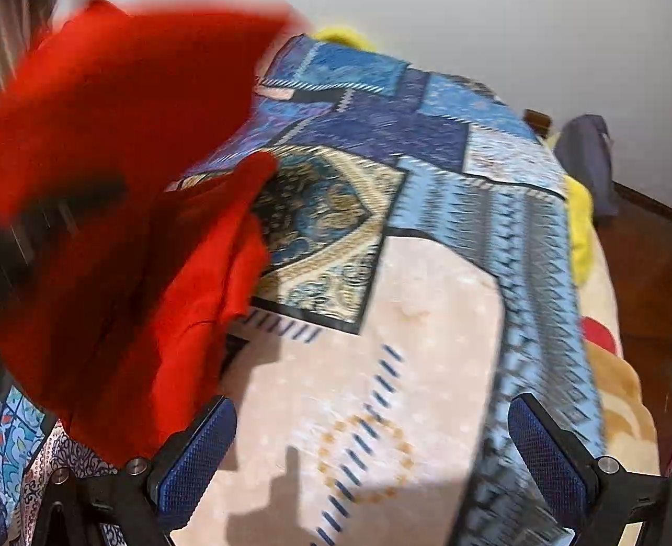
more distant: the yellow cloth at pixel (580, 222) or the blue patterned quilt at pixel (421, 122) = blue patterned quilt
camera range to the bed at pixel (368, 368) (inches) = 7.8
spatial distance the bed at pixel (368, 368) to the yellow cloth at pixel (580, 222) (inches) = 11.5
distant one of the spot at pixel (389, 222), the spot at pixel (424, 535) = spot at pixel (389, 222)
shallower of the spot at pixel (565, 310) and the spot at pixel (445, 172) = spot at pixel (565, 310)
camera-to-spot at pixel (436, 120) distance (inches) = 15.6
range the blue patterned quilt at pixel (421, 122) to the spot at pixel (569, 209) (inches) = 8.8
